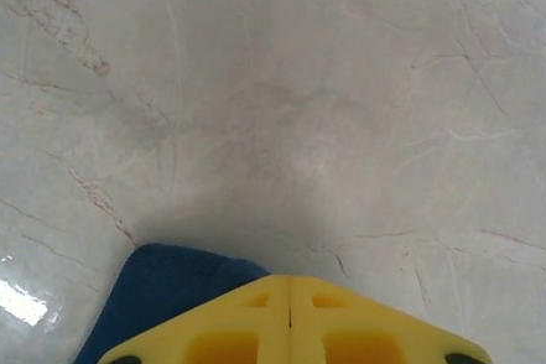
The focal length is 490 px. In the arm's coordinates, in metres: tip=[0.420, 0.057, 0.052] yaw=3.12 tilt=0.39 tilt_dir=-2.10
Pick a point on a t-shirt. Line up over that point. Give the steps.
T-shirt: at (164, 279)
Where the gripper would land: (265, 245)
Error right in the image ≈ -0.024 m
Error up in the image ≈ -0.003 m
Image right, in the arm's axes = (cos(yaw), sin(yaw)) = (cos(3.12), sin(3.12)) = (-1.000, 0.022)
Image up, in the arm's axes = (-sin(yaw), cos(yaw)) = (-0.022, -1.000)
Move = error right · image right + error up · image up = -0.024 · (-1.000, 0.022) + (-0.003) · (-0.022, -1.000) = (0.024, 0.002) m
Goal = tip + move = (0.420, 0.057) + (0.024, 0.002) = (0.444, 0.059) m
Distance to move = √(0.024² + 0.002²) = 0.024 m
Already lined up (within 0.02 m)? 0.024 ≥ 0.02, so no
